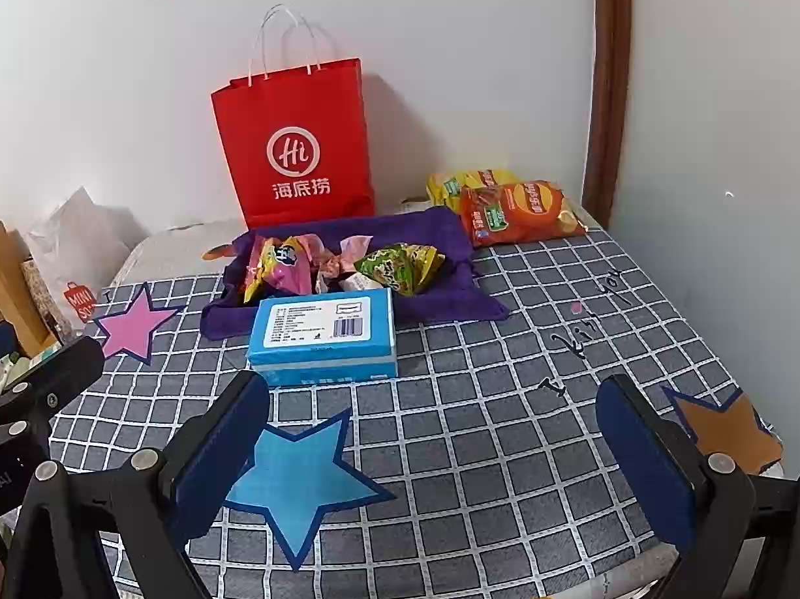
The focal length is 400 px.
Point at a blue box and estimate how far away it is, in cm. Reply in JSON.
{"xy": [333, 337], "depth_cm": 38.7}
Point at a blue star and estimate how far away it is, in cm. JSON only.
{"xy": [296, 479], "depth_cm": 31.0}
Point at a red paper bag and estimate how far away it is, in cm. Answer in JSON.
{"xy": [293, 131], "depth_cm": 54.9}
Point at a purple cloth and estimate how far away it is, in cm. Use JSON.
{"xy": [452, 296], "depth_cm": 46.8}
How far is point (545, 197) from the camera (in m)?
0.617
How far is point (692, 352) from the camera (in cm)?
40.2
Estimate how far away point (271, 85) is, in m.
0.504
